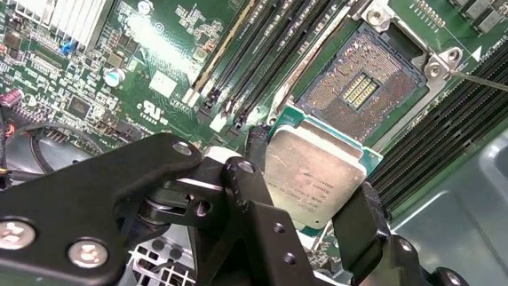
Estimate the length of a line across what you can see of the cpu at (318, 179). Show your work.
Actual size ≈ 4.2 cm
Edge pixels: (266, 148), (349, 198)
Size in the image = √((349 − 266)² + (198 − 148)²) = 97 px
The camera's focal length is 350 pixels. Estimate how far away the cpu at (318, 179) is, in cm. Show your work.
Distance = focal length × actual size / size in the image = 350 × 4.2 / 97 = 15.2 cm
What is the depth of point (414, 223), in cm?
24.9
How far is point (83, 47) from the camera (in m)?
0.196
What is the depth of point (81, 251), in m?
0.063
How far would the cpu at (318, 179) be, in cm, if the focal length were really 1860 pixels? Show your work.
Distance = focal length × actual size / size in the image = 1860 × 4.2 / 97 = 80.5 cm
